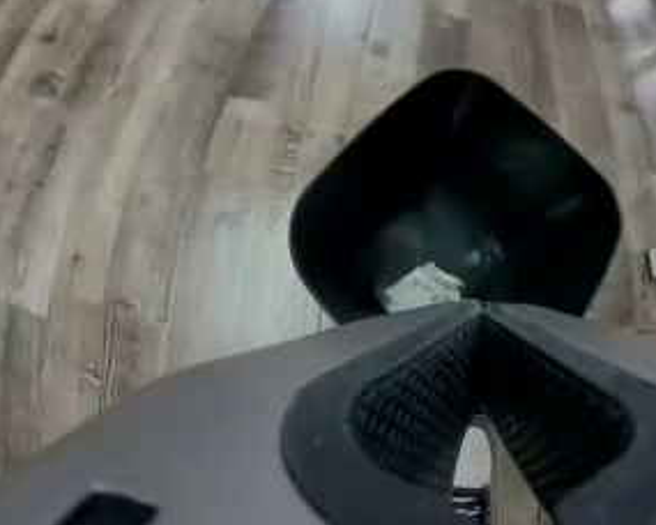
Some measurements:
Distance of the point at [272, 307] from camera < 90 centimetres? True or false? true
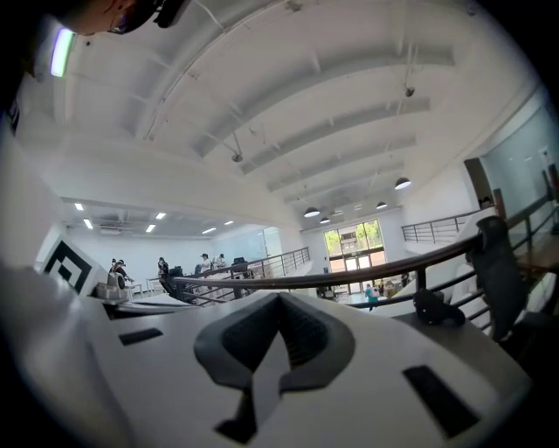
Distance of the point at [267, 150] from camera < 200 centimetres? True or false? false
